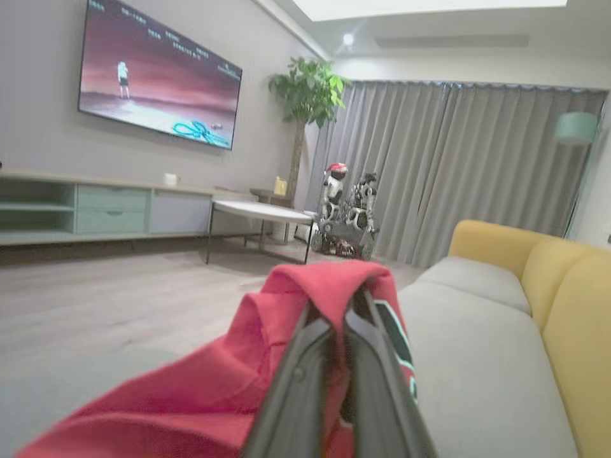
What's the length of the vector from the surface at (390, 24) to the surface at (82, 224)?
About 319 cm

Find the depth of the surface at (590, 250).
About 121 cm

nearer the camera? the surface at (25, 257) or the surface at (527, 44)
The surface at (25, 257)

